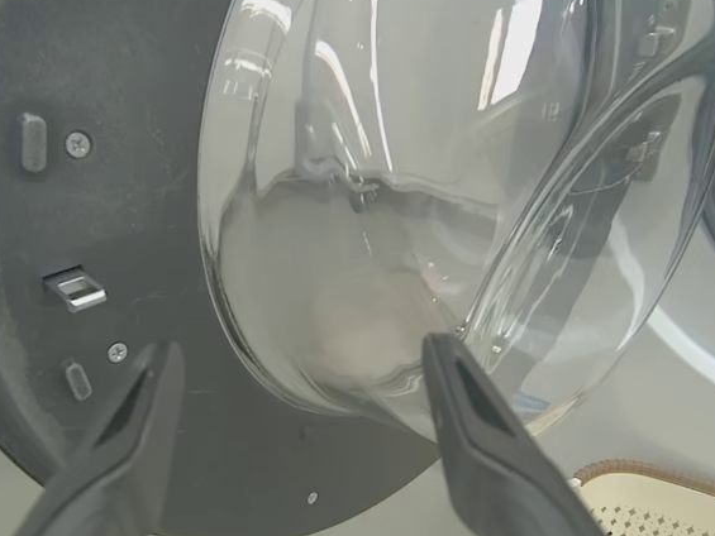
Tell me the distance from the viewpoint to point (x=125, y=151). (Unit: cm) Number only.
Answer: 18.5
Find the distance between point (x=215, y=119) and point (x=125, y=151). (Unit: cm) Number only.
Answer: 3.4
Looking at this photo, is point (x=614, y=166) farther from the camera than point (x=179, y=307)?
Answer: yes
